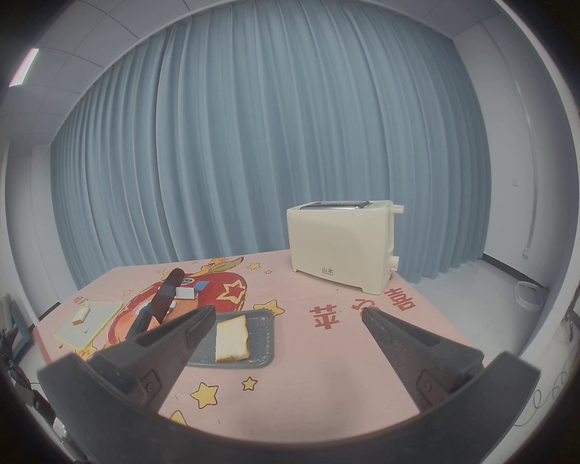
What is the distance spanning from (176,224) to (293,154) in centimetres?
95.4

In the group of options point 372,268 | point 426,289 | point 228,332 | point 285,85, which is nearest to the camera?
point 228,332

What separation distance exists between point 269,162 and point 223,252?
70.6 centimetres

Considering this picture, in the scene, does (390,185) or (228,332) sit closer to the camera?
(228,332)

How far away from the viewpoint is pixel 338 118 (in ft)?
2.856

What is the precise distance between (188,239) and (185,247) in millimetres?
73

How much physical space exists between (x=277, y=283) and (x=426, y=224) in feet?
4.475

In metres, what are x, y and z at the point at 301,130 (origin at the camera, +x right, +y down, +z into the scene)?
(0.077, -0.626, 0.868)

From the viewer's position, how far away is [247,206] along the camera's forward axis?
0.990 m

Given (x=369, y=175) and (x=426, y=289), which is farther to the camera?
(x=426, y=289)

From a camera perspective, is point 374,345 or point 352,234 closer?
point 374,345

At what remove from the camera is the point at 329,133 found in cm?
90.1

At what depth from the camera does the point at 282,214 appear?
1.020 metres

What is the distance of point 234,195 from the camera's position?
38.84 inches

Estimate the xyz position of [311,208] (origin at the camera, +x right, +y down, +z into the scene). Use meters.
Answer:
(0.048, -0.049, 0.332)

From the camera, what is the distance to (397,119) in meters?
0.852

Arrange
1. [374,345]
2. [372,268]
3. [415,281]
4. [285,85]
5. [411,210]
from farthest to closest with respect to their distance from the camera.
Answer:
[415,281] > [411,210] > [285,85] > [372,268] > [374,345]

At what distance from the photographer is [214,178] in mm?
941

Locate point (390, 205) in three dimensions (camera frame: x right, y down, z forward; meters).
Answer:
(0.183, -0.047, 0.254)

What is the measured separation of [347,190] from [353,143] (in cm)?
32.1

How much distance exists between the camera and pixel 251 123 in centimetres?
87.6

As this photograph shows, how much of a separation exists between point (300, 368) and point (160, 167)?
132.8 centimetres

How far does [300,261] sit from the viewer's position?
1.222ft
